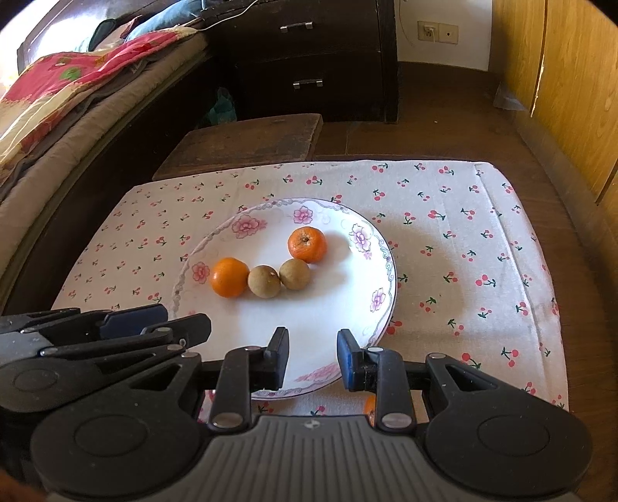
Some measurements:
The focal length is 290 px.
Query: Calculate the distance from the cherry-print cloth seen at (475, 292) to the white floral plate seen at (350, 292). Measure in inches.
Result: 4.3 inches
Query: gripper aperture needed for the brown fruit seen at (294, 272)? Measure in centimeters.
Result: 2.6 centimeters
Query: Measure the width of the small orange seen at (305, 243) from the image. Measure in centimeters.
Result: 3.5 centimeters
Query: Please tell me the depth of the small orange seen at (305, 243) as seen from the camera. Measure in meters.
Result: 0.248 meters
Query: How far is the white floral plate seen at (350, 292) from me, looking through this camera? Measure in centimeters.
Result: 23.5 centimeters
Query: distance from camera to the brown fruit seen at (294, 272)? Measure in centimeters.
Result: 23.6 centimeters
